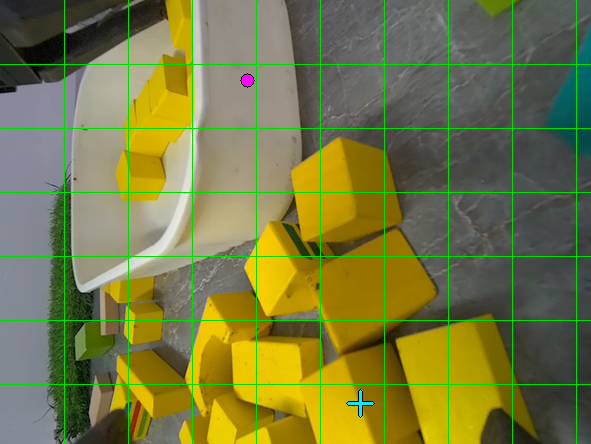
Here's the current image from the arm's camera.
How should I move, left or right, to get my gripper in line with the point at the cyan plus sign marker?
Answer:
right
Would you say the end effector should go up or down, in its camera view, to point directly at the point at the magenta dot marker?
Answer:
up
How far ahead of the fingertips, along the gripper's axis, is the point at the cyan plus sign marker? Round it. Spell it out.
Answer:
two centimetres
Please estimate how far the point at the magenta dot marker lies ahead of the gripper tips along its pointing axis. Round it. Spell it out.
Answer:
ten centimetres
